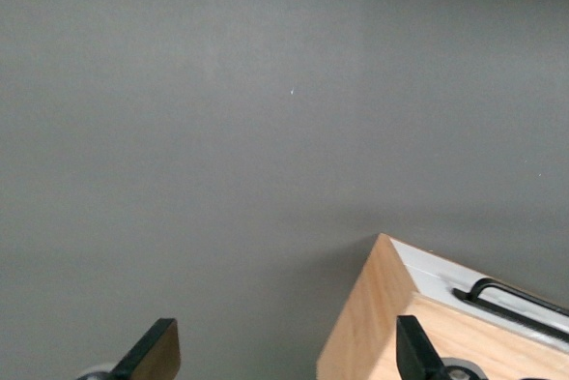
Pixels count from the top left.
jaw tip to the handle at pixel [538, 301] distance: 41.0 centimeters
